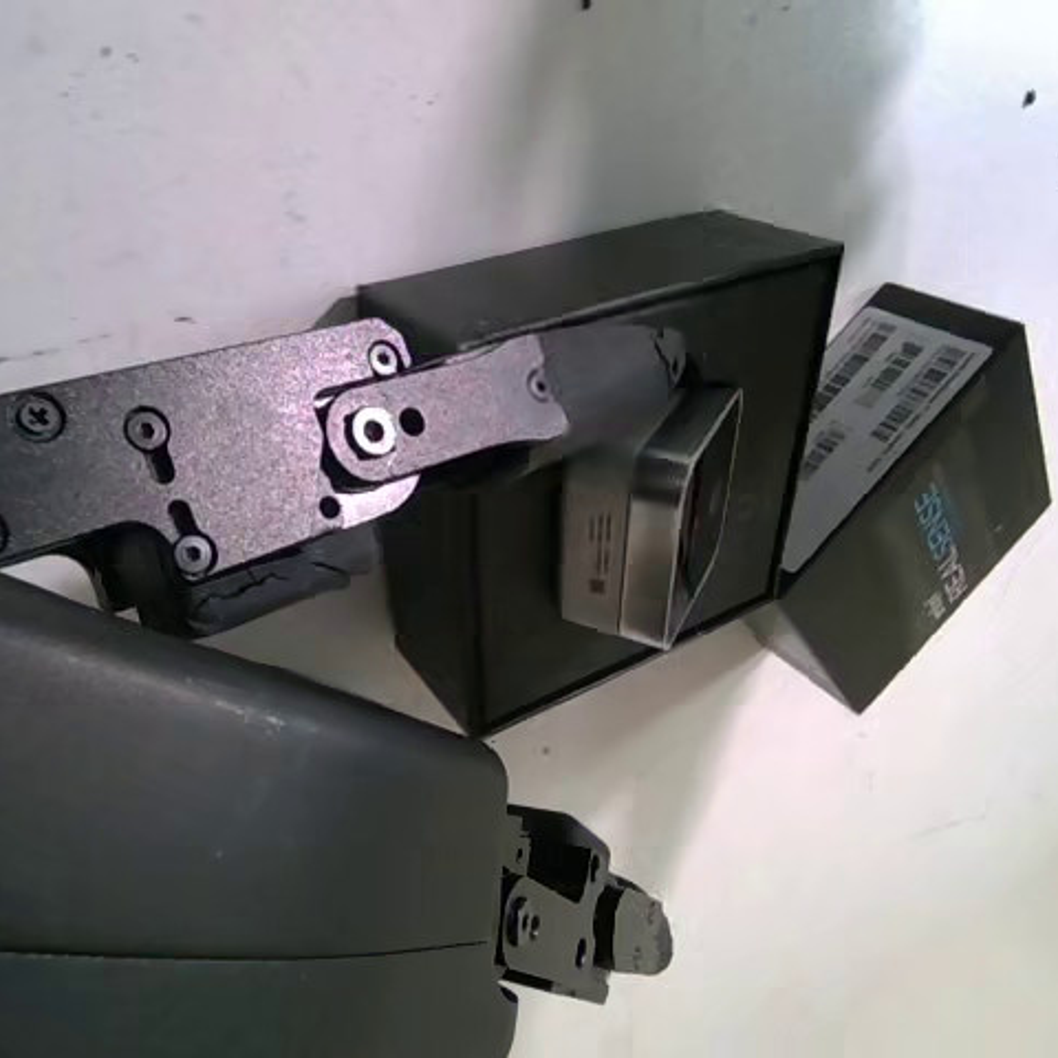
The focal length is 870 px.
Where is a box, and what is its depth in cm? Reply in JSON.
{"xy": [922, 474], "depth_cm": 22.7}
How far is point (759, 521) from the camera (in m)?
0.20
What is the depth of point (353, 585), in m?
0.19
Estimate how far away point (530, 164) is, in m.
0.17
